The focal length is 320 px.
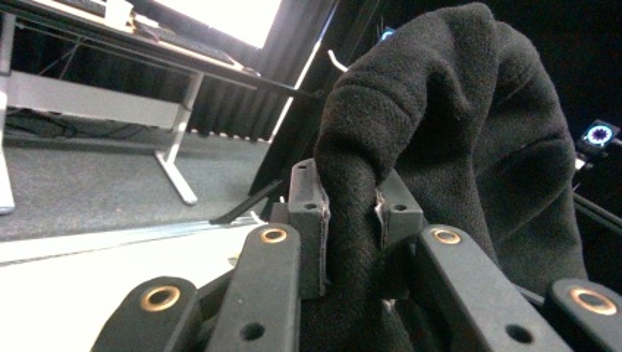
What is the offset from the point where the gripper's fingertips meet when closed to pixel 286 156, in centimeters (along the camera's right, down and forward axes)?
(-14.0, -11.6, 159.9)

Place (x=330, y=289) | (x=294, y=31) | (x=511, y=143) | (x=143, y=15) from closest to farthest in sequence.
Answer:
(x=330, y=289)
(x=511, y=143)
(x=143, y=15)
(x=294, y=31)

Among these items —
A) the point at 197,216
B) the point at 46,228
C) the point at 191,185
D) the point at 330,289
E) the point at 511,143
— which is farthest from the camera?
the point at 191,185

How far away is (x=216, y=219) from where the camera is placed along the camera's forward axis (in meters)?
1.624

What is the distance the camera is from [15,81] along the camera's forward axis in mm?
1220

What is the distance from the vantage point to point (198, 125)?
2.353m

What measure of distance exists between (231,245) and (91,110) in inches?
48.89

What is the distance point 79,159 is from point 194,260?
4.521 feet

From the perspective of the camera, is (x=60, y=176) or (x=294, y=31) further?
(x=294, y=31)

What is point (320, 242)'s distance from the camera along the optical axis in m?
0.081

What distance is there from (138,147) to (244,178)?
66.8 cm

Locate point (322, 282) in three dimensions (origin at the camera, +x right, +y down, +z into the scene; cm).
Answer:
(0.3, 2.8, 8.3)

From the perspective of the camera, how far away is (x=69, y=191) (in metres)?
1.344

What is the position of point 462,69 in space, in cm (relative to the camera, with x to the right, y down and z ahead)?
(5.2, -3.7, 10.9)

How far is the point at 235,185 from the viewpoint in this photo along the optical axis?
203.8 cm

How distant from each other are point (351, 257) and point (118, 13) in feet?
4.248

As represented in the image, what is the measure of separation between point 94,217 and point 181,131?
25.19 inches

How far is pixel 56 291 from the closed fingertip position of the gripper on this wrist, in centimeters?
46.1

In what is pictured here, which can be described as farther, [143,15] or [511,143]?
[143,15]

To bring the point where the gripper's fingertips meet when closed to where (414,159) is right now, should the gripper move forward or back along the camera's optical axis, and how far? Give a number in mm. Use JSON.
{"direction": "forward", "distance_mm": 23}

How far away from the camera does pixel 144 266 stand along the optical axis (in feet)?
1.629

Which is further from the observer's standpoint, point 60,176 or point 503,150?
point 60,176

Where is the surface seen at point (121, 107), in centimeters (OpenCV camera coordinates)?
(-90.7, -32.8, 151.1)

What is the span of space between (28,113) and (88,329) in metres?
1.828

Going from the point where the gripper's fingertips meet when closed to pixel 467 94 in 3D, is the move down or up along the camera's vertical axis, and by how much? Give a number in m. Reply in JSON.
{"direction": "up", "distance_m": 0.036}

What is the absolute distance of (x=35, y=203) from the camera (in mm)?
1216

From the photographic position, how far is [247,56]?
6.299 feet
